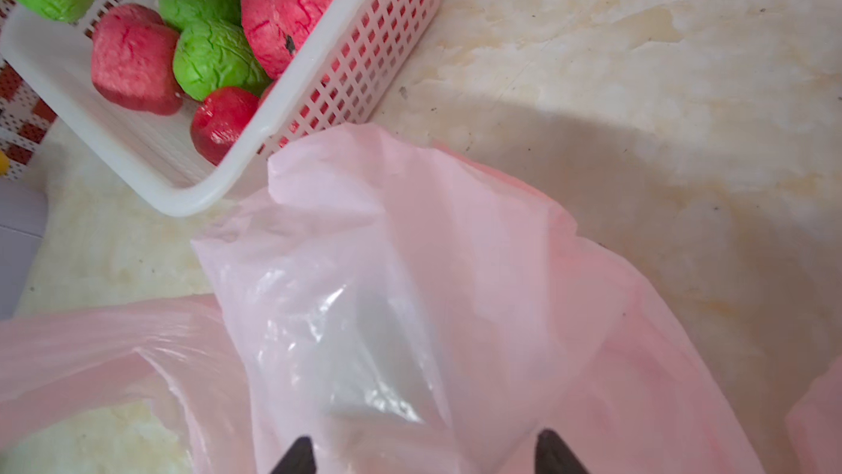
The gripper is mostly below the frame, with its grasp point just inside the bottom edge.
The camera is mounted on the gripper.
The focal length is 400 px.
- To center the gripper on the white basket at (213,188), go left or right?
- left
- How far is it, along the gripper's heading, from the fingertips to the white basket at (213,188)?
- 0.126 m
